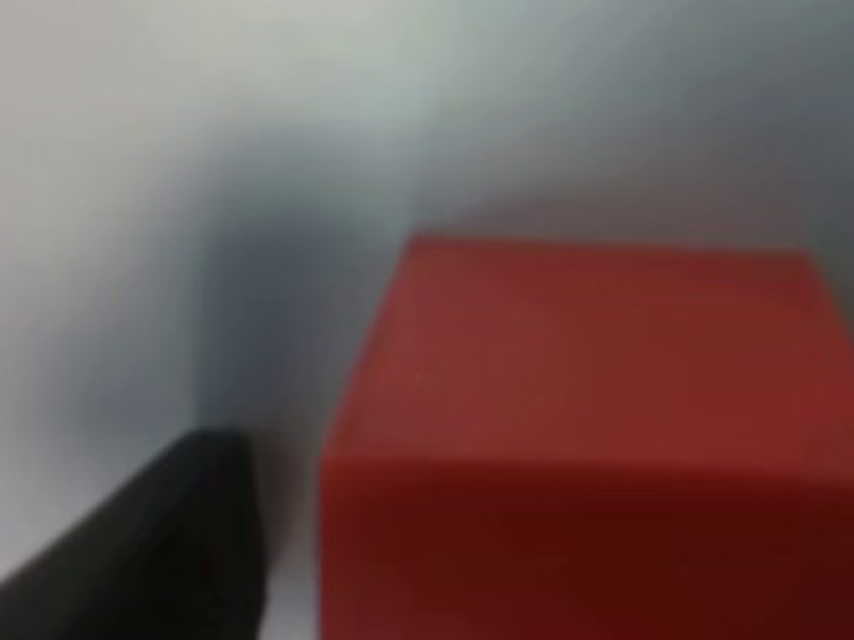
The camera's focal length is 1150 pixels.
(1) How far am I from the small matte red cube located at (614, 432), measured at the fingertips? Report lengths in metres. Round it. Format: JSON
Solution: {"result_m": 0.04}
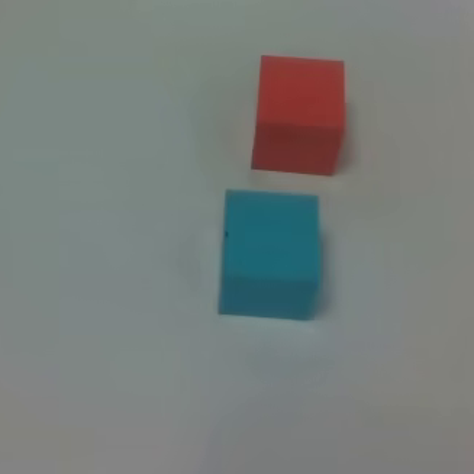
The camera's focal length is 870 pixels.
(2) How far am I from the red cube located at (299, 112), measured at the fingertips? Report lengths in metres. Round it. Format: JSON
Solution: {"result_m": 0.28}
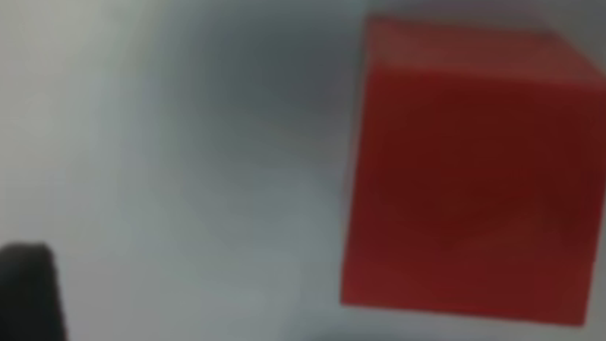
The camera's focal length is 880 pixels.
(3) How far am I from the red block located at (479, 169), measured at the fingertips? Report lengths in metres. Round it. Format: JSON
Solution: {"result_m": 0.02}
